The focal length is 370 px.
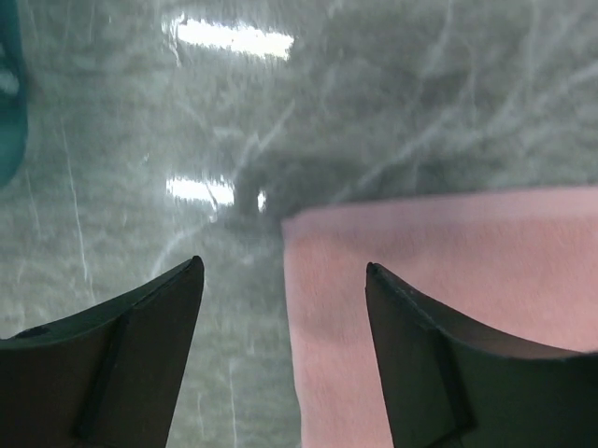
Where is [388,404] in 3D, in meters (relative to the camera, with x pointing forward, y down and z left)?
(0.116, 0.057, -0.029)

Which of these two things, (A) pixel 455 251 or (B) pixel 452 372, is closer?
(B) pixel 452 372

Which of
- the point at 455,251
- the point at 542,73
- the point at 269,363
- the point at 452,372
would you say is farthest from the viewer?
the point at 269,363

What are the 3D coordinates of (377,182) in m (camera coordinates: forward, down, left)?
(0.174, -0.021, -0.038)

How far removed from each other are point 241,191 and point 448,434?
13.5 cm

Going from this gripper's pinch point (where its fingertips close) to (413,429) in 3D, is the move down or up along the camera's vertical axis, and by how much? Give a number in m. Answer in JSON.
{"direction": "down", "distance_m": 0.033}

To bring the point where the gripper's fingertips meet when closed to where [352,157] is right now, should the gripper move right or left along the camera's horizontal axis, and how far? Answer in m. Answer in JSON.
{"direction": "right", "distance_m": 0.031}

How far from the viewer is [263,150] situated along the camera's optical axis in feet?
0.560

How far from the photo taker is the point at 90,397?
2.85 inches

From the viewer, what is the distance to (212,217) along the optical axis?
186mm

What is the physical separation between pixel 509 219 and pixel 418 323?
0.393 ft

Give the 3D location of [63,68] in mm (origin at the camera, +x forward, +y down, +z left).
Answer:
(160, -70, 104)

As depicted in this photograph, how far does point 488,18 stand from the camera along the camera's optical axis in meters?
0.144

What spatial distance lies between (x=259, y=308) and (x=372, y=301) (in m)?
0.083

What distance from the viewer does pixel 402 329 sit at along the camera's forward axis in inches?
3.96

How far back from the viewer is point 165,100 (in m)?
0.164

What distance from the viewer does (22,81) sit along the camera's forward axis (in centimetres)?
16.3

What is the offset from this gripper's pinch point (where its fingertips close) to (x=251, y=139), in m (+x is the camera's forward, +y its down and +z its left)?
(0.019, -0.058, 0.015)

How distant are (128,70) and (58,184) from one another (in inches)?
2.77

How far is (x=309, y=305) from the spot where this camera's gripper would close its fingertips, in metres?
0.062

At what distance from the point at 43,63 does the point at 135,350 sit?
14.3 cm

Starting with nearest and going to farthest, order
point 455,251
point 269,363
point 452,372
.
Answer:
1. point 452,372
2. point 455,251
3. point 269,363

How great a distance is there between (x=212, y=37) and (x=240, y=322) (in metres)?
0.147

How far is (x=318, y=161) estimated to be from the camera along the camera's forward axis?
6.74 inches

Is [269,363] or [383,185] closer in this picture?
[383,185]

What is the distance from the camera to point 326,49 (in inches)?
5.99
